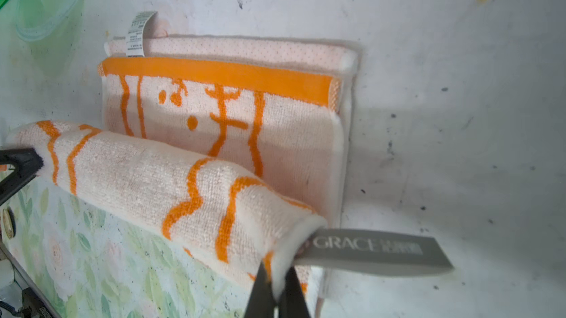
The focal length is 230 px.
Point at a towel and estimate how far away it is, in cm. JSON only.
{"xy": [247, 102], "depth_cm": 14.4}
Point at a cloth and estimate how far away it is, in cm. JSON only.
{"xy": [185, 195], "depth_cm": 12.1}
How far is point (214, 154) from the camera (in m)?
0.161
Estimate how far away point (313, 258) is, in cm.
7.7
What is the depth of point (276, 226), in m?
0.086
